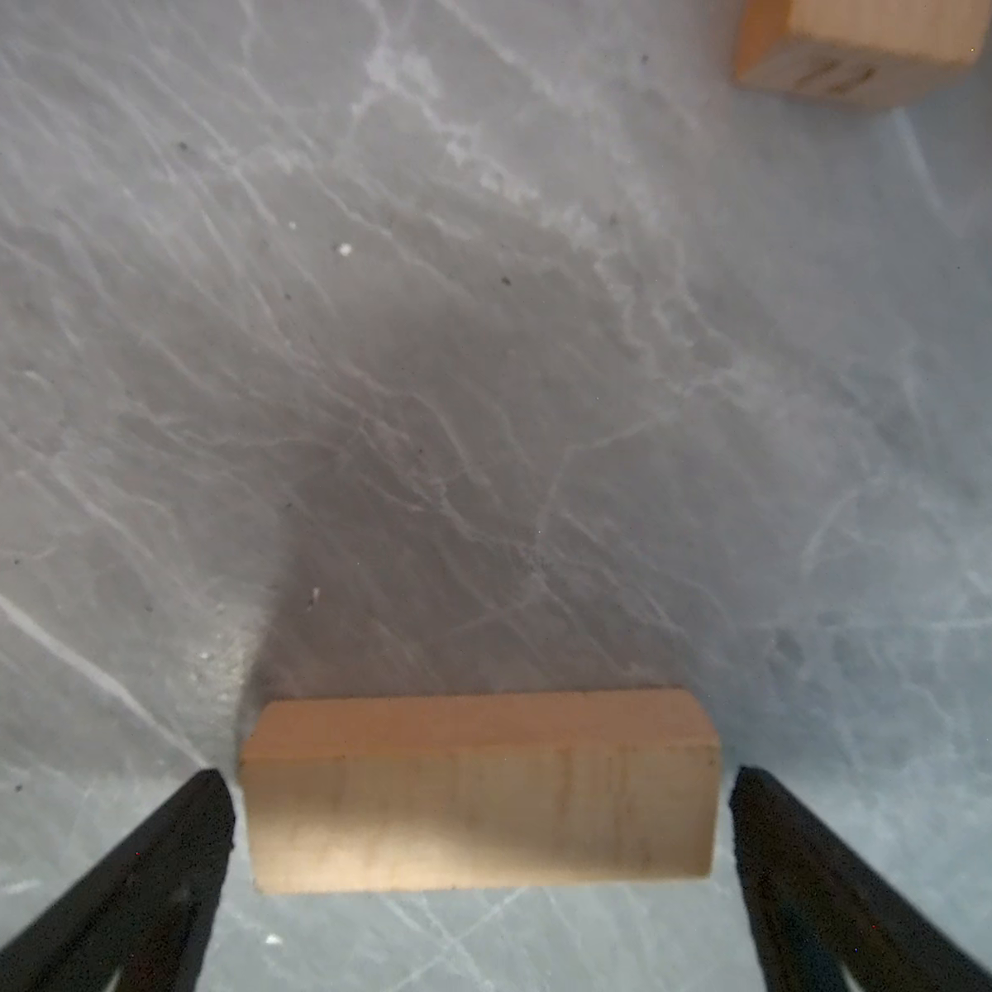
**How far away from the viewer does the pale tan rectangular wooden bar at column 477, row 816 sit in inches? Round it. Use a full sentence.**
The distance from the camera to the pale tan rectangular wooden bar at column 477, row 816 is 3 in.

